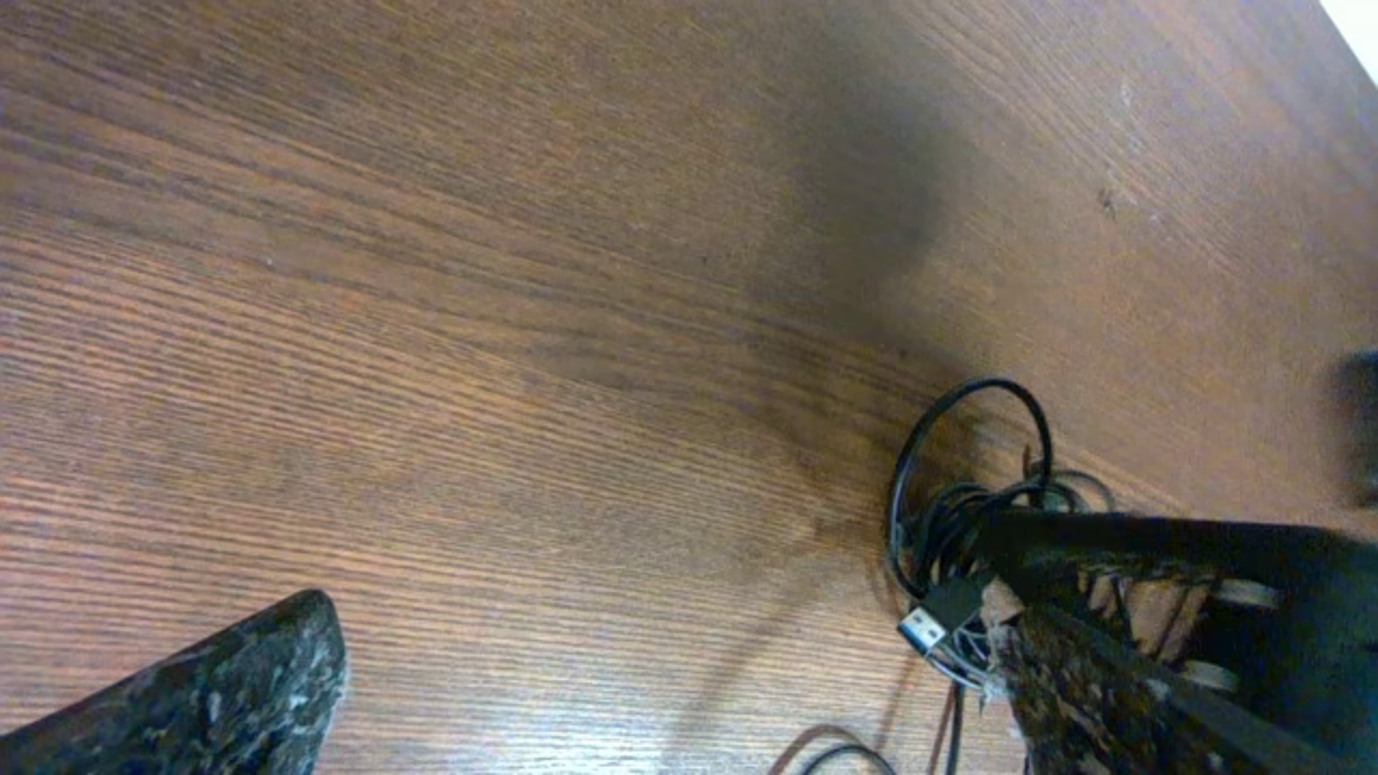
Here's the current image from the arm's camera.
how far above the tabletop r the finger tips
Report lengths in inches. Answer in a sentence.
The drop is 4.0 in.

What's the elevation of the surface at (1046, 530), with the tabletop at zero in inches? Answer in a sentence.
It's 2.7 in up.

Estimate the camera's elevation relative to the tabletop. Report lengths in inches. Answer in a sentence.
The camera is at 7.2 in.

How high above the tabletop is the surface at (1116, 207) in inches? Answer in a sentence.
It's 0.0 in up.

